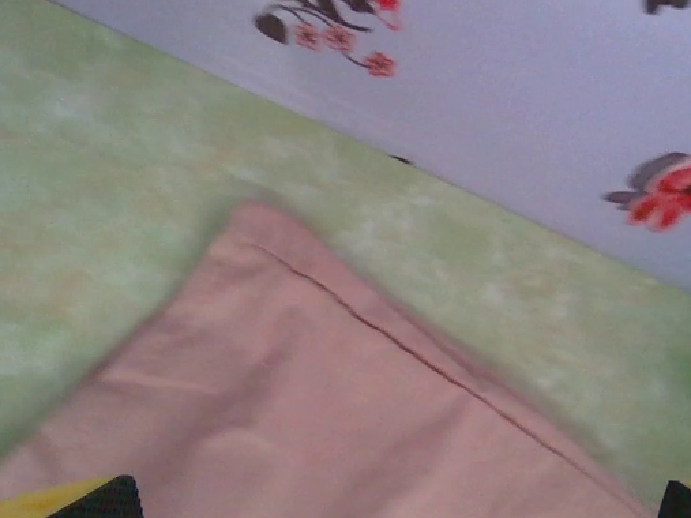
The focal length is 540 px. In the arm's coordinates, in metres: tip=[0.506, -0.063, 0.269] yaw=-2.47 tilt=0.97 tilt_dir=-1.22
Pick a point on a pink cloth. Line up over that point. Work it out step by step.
Pink cloth: at (341, 479)
Where the gripper would land: (216, 503)
Gap right in the picture ≈ 0.076 m
Gap up in the picture ≈ 0.018 m
Picture right, in the arm's axes = (cos(yaw), sin(yaw)) = (cos(-2.47), sin(-2.47)) = (-0.783, -0.622)
Picture up, in the arm's axes = (-sin(yaw), cos(yaw)) = (0.622, -0.783)
Move = gap right × picture right + gap up × picture up = 0.076 × (-0.783, -0.622) + 0.018 × (0.622, -0.783) = (-0.048, -0.061) m
New position = tip + move = (0.506, -0.063) + (-0.048, -0.061) = (0.458, -0.124) m
Distance to move = √((-0.048)² + (-0.061)²) = 0.078 m
Already lined up (within 0.02 m)? 0.078 ≥ 0.02, so no
